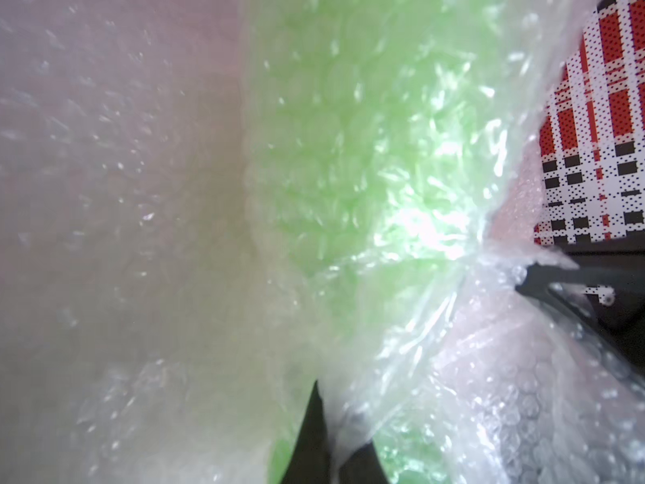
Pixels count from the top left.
The spot at <24, 421> — depth?
=> 9.7 cm
Find the distance between the spot at <138, 405> and the camera.
=> 11.6 cm
For the spot at <170, 137> and the spot at <57, 302>, which is farther from the camera?
=> The spot at <170, 137>
So how far away from us is the spot at <33, 84> in this picture?
=> 10.2 cm
What's the distance between the spot at <125, 399> and the spot at <24, 421>?
=> 2.8 cm
I'd like the distance from the camera to the spot at <125, 399>.
=> 11.3 cm
What's the depth of the spot at <65, 287> in this frame?
=> 10.4 cm
